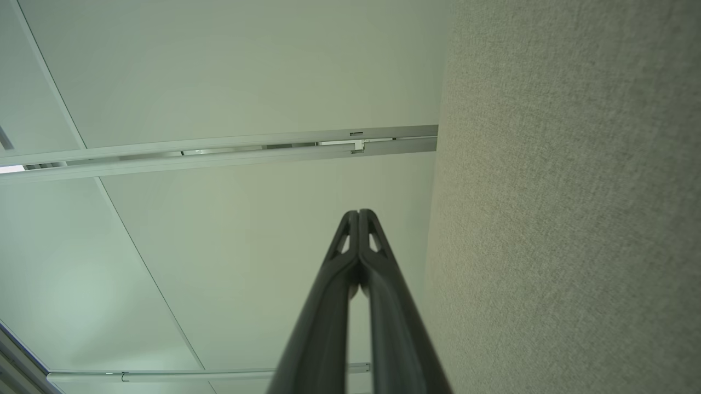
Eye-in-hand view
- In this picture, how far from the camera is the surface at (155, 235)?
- 30.6 inches
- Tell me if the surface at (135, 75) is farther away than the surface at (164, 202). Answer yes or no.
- No
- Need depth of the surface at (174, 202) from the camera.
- 29.2 inches
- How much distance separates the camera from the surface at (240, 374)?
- 40.9 inches
